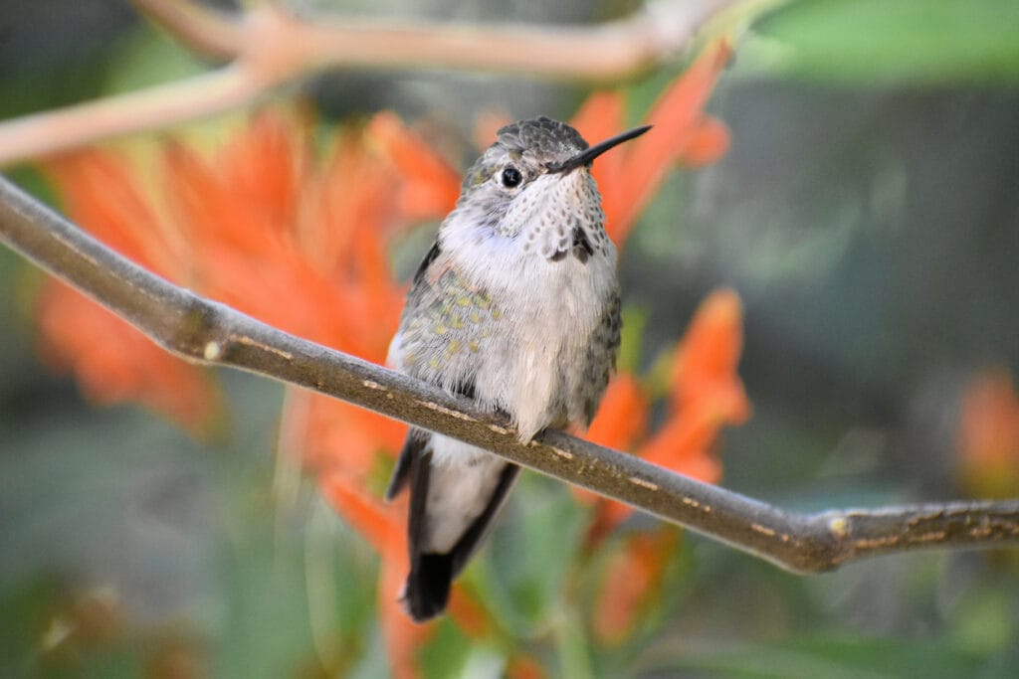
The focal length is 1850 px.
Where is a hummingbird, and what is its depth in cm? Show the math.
Position in the image: (505, 333)
Edges: (419, 618), (565, 125)
Size in pixels = √((565 - 419)² + (618 - 125)²) = 514 px
Physical size ≈ 7.7 cm
Depth = focal length × physical size / size in pixels = 1850 × 7.7 / 514 = 27.7 cm
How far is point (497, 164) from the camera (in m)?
0.273
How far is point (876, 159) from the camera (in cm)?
41.3
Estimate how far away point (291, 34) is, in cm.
34.1
